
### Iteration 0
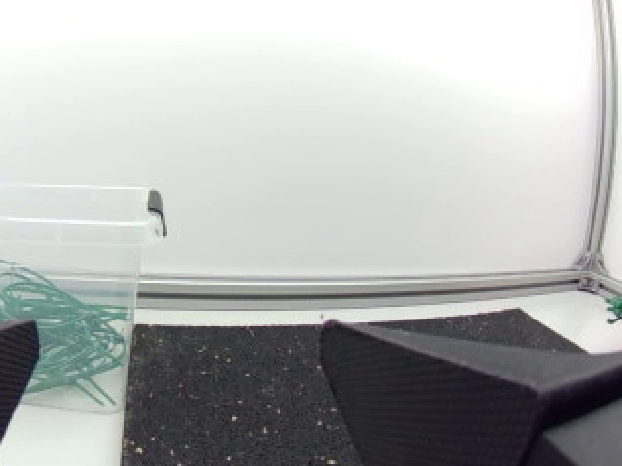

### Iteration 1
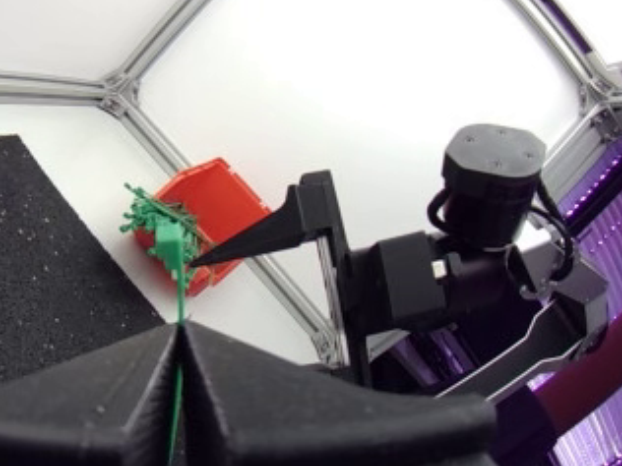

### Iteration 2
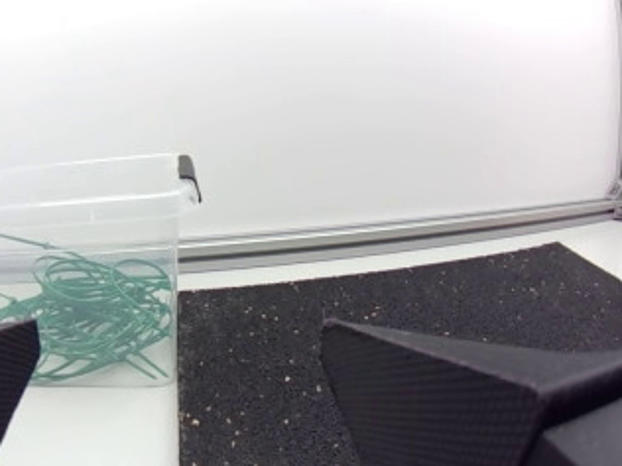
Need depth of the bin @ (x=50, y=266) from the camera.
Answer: 0.285m
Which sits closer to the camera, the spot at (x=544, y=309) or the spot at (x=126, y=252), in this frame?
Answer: the spot at (x=126, y=252)
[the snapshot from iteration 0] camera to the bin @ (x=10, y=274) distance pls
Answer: 0.269m
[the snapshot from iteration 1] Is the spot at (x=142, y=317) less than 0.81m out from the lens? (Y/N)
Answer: Y
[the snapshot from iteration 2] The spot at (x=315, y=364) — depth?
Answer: 0.381m
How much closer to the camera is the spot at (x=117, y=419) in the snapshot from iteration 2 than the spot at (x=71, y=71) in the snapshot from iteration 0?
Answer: 0.196m
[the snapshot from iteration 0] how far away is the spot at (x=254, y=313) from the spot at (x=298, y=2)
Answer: 0.444m
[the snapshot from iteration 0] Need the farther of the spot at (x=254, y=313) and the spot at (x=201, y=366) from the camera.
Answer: the spot at (x=254, y=313)
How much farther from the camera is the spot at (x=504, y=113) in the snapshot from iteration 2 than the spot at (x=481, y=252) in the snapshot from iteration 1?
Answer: 0.409m
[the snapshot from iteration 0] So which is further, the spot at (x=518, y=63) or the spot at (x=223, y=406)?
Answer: the spot at (x=518, y=63)
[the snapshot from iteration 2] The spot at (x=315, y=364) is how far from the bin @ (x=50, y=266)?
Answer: 0.236m
